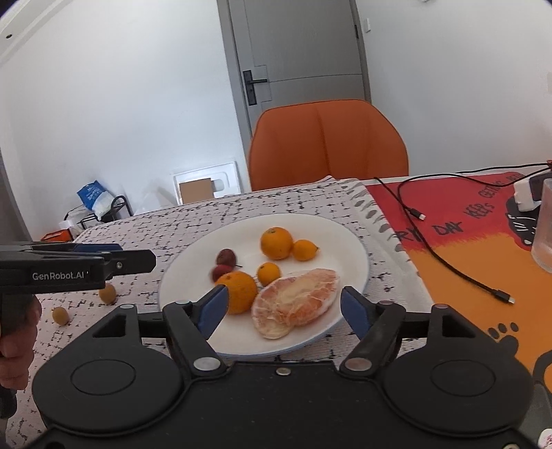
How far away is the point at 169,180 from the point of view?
1720 mm

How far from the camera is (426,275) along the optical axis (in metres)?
0.246

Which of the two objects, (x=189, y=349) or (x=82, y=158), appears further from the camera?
(x=82, y=158)

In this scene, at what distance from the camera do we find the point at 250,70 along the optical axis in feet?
4.576

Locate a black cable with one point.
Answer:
[448,262]

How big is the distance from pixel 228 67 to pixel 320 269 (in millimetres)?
1591

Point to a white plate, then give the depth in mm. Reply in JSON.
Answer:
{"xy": [348, 241], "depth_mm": 258}

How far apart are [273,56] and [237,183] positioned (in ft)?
2.920

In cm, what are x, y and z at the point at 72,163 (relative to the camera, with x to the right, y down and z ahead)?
(-176.3, -54.1, 156.8)

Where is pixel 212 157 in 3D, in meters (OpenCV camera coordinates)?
(-0.481, -0.476, 1.661)

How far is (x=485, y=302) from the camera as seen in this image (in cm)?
19.0

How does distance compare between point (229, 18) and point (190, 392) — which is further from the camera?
point (229, 18)

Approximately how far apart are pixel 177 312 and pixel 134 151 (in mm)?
1939

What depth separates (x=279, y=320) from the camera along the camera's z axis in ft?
0.655

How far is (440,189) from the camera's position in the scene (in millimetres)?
418

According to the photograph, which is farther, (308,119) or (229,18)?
(229,18)

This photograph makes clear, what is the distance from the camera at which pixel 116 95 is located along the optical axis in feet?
4.535

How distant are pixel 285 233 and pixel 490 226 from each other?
12.11 inches

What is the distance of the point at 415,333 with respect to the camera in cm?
7.9
